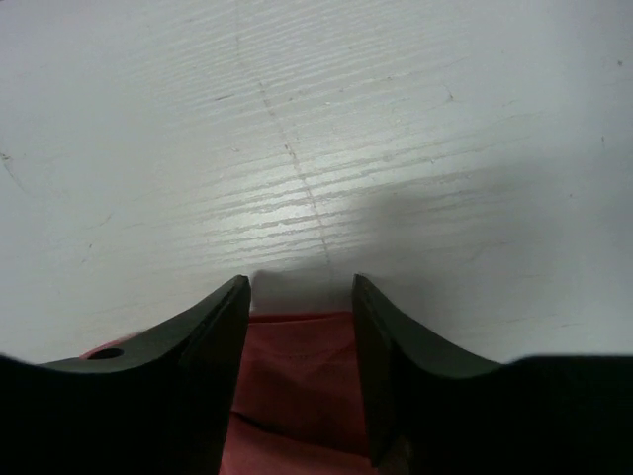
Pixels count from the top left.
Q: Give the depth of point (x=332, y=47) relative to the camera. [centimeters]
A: It's 14.6 centimeters away.
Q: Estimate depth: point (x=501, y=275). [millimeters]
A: 143 millimeters, roughly.
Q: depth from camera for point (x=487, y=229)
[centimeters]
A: Point (x=487, y=229) sits about 14.3 centimeters away.
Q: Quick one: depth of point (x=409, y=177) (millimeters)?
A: Depth: 145 millimeters.
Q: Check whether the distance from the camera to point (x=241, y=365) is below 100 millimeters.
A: No.
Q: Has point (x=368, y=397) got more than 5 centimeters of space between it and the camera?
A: Yes.
